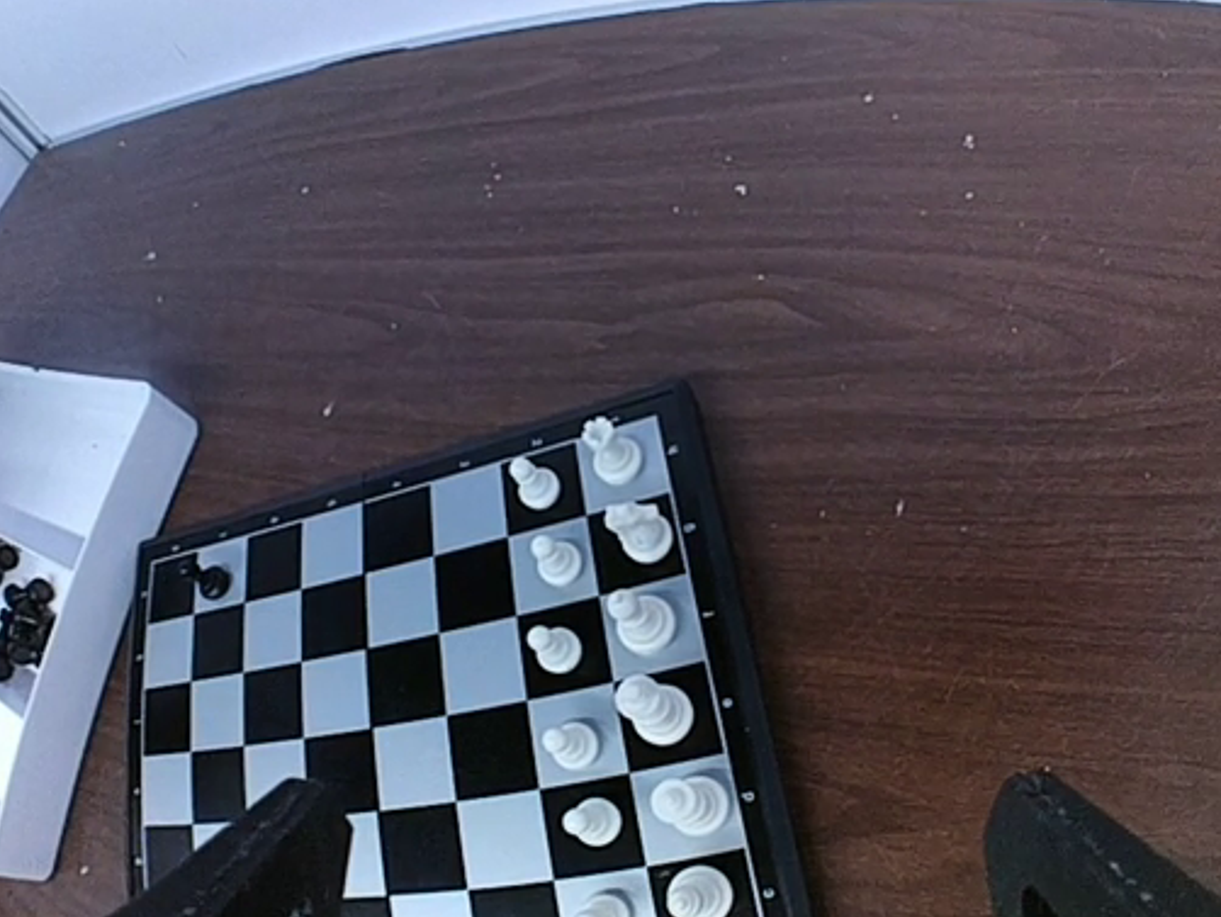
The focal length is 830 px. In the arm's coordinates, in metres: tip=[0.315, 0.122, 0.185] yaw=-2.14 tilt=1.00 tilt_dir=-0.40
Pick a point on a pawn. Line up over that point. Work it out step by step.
Pawn: at (536, 480)
Spot straight below the gripper: (802, 848)
Gap right in the image ~ -0.088 m
Gap up in the image ~ 0.134 m
Image right, in the arm's axes = (cos(yaw), sin(yaw)) = (cos(-2.14), sin(-2.14)) = (-0.539, -0.842)
Image up, in the arm's axes = (-sin(yaw), cos(yaw)) = (0.842, -0.539)
Move = gap right * image right + gap up * image up = -0.088 * (-0.539, -0.842) + 0.134 * (0.842, -0.539) = (0.160, 0.002) m
Target = tip + move = (0.315, 0.122) + (0.160, 0.002) = (0.475, 0.124) m
Length of the move = sqrt(0.160**2 + 0.002**2) = 0.160 m
Lined up before the move (within 0.02 m)? 0.160 >= 0.02, so no
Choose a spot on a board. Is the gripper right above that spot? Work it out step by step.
Board: at (358, 662)
Spot straight below the gripper: (802, 848)
Gap right in the image ~ -0.162 m
Gap up in the image ~ 0.067 m
Image right, in the arm's axes = (cos(yaw), sin(yaw)) = (cos(-2.14), sin(-2.14)) = (-0.539, -0.842)
Image up, in the arm's axes = (-sin(yaw), cos(yaw)) = (0.842, -0.539)
Move = gap right * image right + gap up * image up = -0.162 * (-0.539, -0.842) + 0.067 * (0.842, -0.539) = (0.144, 0.100) m
Target = tip + move = (0.315, 0.122) + (0.144, 0.100) = (0.459, 0.222) m
Length of the move = sqrt(0.144**2 + 0.100**2) = 0.175 m
Lined up (within 0.02 m)? 0.175 >= 0.02, so no
